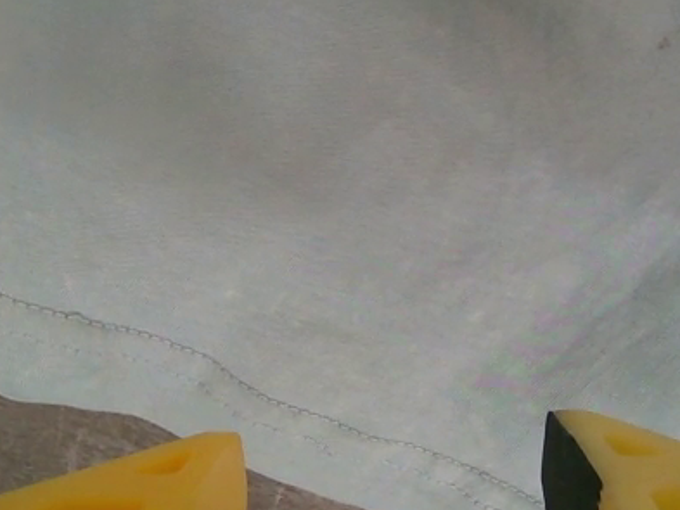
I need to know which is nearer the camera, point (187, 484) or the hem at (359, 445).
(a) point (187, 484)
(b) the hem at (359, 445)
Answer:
(a)
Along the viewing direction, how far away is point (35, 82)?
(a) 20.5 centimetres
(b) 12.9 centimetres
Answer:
(b)
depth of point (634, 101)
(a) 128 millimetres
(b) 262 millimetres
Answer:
(a)
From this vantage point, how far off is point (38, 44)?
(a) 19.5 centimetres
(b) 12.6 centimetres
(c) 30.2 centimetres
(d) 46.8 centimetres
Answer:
(b)
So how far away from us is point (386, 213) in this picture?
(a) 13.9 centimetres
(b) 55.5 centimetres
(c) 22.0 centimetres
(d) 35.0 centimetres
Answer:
(a)
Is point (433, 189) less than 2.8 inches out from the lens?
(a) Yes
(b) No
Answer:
(b)
